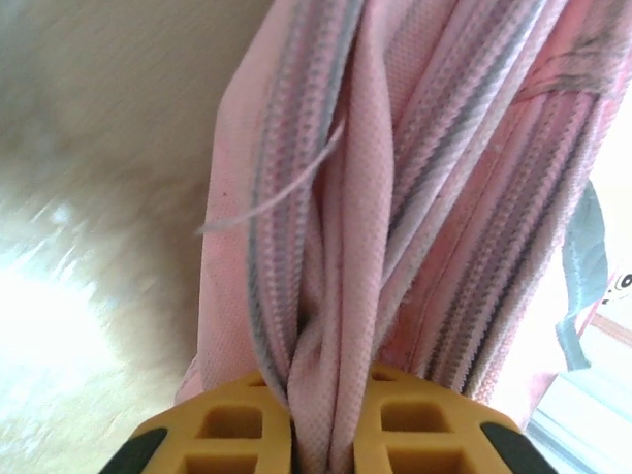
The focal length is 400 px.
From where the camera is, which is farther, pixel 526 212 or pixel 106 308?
pixel 106 308

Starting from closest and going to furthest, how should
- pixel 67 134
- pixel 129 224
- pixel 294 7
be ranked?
pixel 294 7, pixel 67 134, pixel 129 224

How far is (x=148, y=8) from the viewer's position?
3.39 inches

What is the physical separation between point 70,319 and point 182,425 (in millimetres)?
65

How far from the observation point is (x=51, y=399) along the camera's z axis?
0.12 m

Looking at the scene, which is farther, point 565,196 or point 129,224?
point 129,224

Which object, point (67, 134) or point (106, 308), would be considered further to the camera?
point (106, 308)

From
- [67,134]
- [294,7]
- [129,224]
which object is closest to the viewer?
[294,7]

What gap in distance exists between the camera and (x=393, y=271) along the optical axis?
7.7 cm

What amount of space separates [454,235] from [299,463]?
5.5 cm

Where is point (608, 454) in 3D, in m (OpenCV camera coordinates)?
(0.475, 0.353, 0.653)

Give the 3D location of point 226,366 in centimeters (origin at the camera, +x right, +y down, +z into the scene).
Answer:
(-2.0, 2.9, 9.0)

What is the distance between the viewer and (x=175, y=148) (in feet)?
0.35

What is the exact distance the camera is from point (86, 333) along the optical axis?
11.5cm

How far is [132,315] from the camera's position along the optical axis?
123 mm

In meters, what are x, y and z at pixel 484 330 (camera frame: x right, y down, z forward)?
(0.037, 0.020, 0.087)

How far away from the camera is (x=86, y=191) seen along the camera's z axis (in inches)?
3.79

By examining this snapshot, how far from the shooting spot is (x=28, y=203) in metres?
0.09

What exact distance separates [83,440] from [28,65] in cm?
11.9

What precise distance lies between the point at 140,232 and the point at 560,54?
11.0cm

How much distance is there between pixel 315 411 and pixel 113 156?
7.5 centimetres

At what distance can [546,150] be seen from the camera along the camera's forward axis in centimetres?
8.4

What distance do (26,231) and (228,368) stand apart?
0.06m
